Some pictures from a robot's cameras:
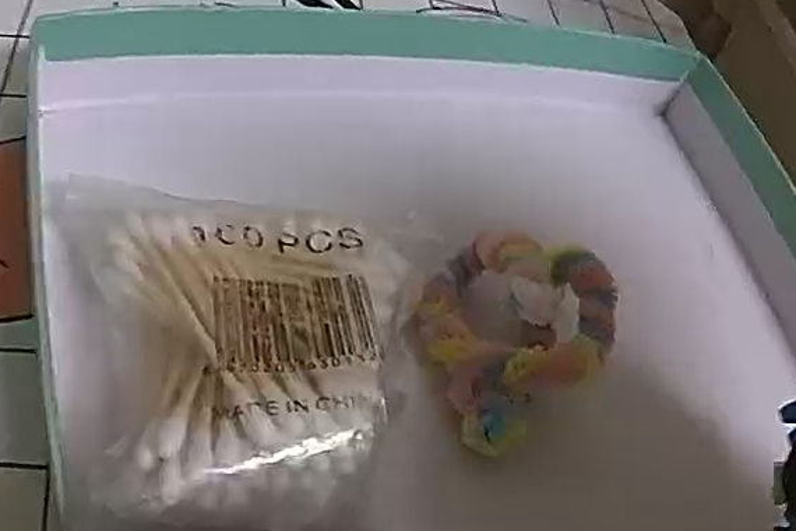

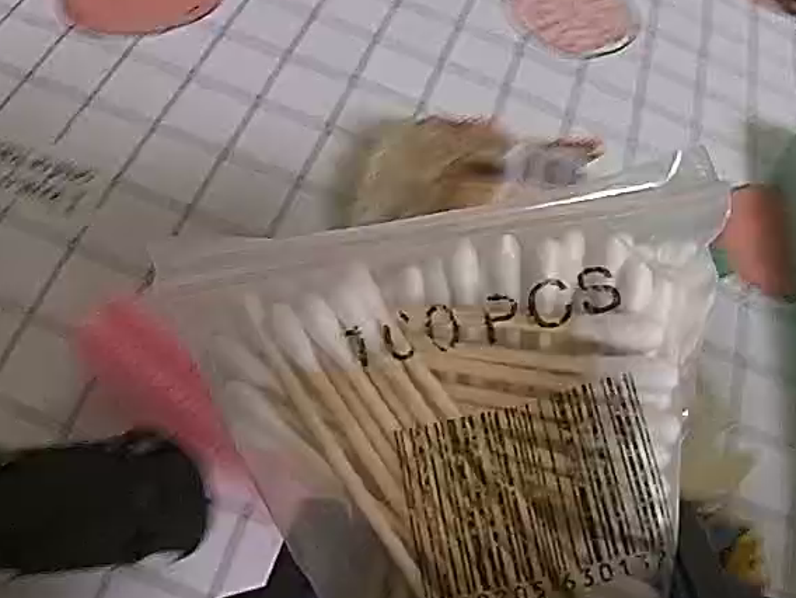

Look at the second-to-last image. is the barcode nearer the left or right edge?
left
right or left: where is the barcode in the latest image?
right
